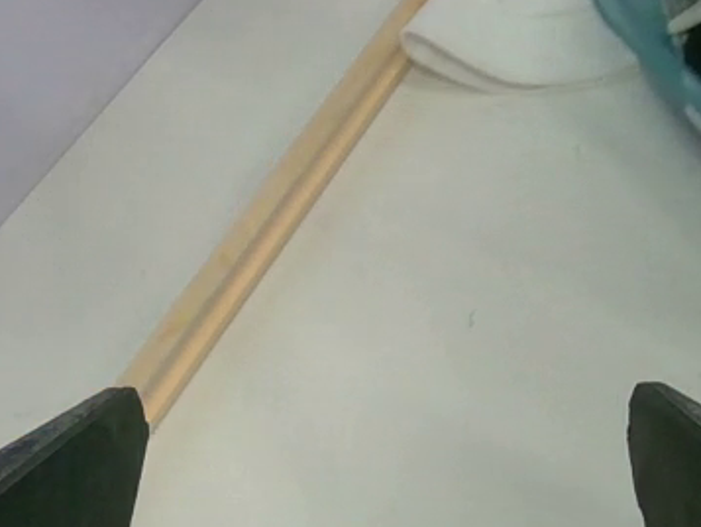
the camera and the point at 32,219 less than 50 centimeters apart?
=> No
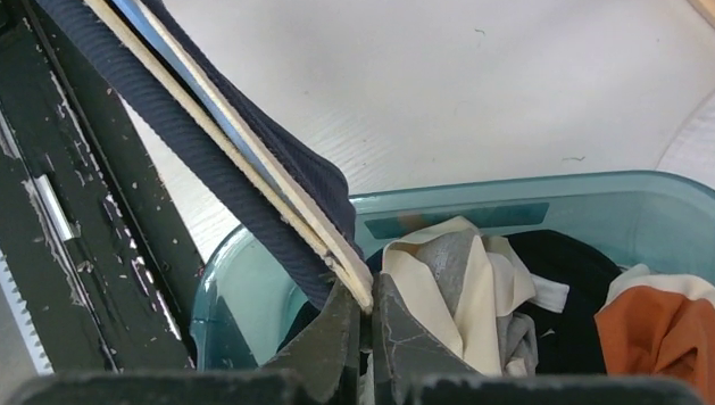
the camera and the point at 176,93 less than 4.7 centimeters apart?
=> No
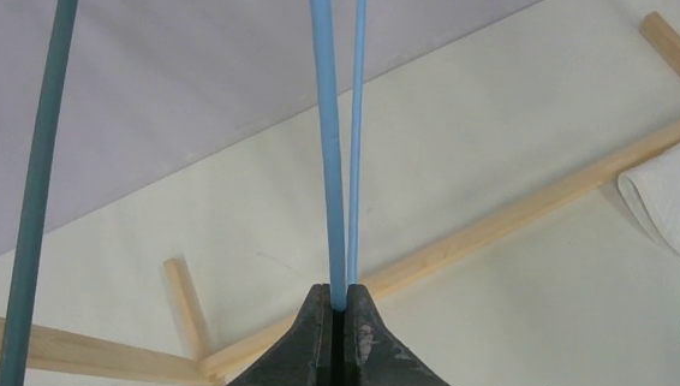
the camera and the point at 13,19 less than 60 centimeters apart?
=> Yes
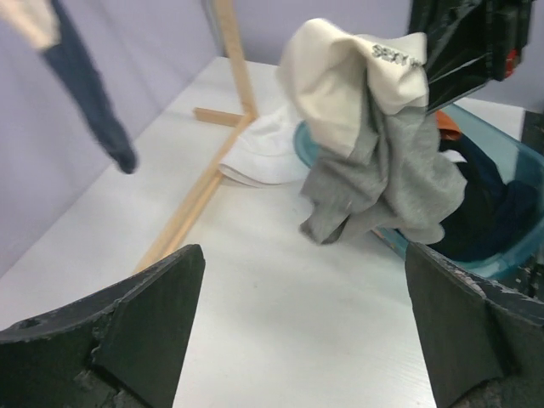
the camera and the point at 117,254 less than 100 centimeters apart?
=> Yes
